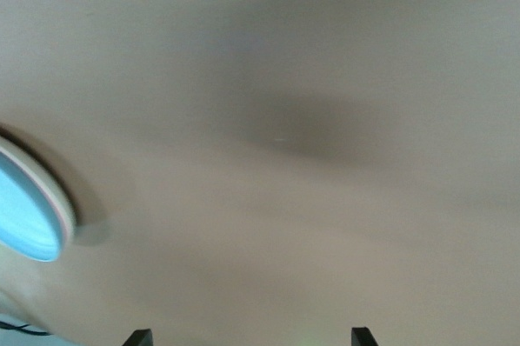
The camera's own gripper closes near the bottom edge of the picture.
From the fingertips, the distance to the blue plate at (23, 213) comes to 42.8 cm.
